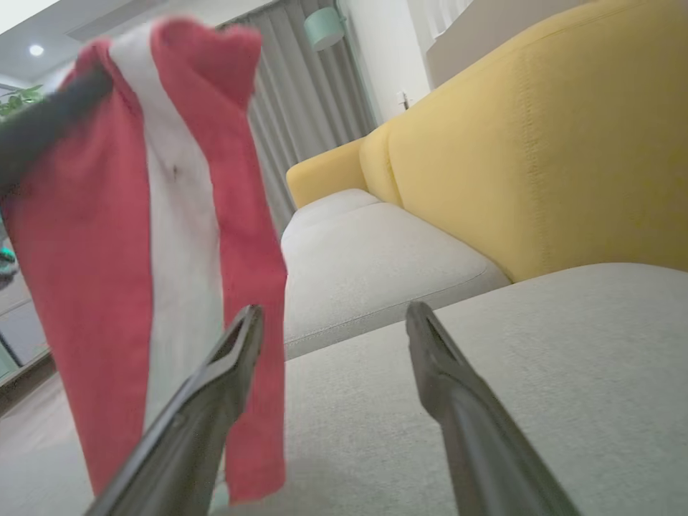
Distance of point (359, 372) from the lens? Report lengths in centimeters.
Point (359, 372) has a depth from the camera of 36.7 cm.
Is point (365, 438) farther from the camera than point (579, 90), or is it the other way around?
Between point (365, 438) and point (579, 90), the object deeper in the scene is point (579, 90).
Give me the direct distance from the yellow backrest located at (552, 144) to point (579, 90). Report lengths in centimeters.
In the real scene, the yellow backrest located at (552, 144) and point (579, 90) are separated by 7.4 cm, point to point.
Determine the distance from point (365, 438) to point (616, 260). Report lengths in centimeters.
Measured in 3D, the distance from point (365, 438) to point (616, 260) is 52.0 cm.
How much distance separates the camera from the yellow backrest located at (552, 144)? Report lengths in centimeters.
Relative to the camera, the yellow backrest located at (552, 144) sits at a depth of 52.2 cm.
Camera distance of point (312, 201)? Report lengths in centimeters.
The camera is separated from point (312, 201) by 281.9 cm.
